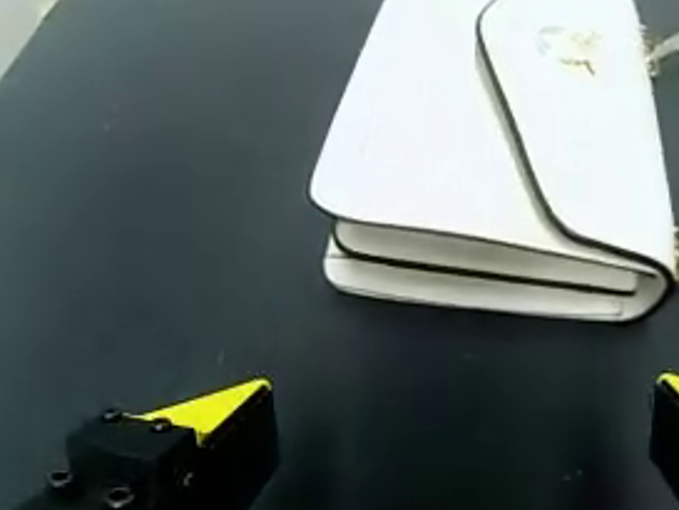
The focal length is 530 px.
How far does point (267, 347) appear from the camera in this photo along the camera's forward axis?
211mm

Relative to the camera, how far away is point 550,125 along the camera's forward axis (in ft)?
0.578

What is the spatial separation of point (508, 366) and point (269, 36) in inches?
9.70

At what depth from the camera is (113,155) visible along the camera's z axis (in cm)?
27.7

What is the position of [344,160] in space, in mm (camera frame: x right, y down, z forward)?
(1, -32, 177)

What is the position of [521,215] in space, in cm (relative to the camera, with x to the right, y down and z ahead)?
(5.8, -1.2, 16.1)

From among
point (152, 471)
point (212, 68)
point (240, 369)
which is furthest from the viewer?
point (212, 68)

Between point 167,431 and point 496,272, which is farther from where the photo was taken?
point 496,272

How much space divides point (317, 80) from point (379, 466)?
0.206 metres

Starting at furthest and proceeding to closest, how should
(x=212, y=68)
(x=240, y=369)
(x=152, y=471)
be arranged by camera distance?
(x=212, y=68) > (x=240, y=369) > (x=152, y=471)

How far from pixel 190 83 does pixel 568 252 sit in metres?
0.242

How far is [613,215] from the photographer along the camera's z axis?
15.9 centimetres

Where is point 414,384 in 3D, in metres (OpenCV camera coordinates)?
(0.027, 0.050, 0.196)

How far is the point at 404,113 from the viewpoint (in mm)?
186

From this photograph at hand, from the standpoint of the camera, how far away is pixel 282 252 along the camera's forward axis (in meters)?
0.233

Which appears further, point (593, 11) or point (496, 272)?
point (593, 11)

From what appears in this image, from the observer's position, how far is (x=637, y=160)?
0.170 m

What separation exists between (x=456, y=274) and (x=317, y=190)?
6.4 centimetres

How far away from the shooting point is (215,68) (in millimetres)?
306

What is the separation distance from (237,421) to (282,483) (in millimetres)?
92

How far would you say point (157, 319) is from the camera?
223 mm

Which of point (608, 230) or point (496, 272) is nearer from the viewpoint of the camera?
point (608, 230)

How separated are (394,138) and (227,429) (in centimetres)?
11.8
